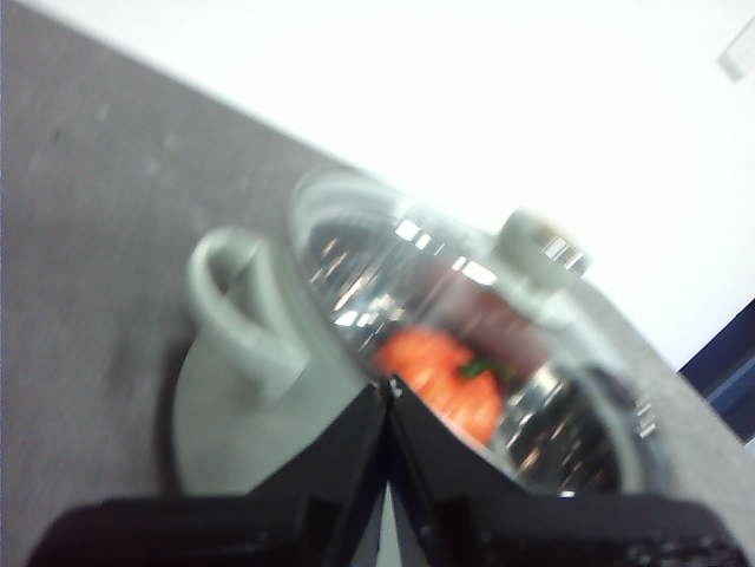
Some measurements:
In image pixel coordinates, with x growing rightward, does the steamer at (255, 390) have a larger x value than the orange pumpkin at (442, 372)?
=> no
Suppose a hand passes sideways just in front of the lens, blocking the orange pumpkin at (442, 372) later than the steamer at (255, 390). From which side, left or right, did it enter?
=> left
